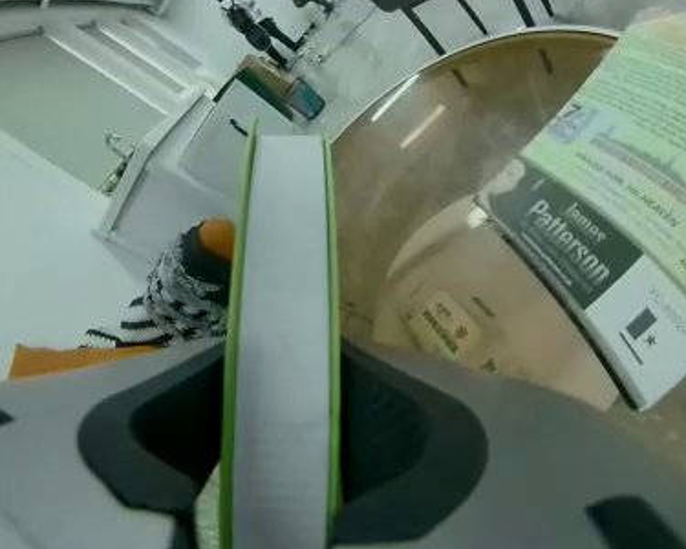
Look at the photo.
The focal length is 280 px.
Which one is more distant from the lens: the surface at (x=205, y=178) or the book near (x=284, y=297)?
surface at (x=205, y=178)
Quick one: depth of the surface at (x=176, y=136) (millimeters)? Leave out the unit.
859
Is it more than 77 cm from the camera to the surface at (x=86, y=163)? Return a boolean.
true
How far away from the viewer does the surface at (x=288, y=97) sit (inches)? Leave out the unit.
65.0
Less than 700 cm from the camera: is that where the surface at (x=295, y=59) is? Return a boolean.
true
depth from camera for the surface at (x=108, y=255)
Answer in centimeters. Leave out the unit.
87.1
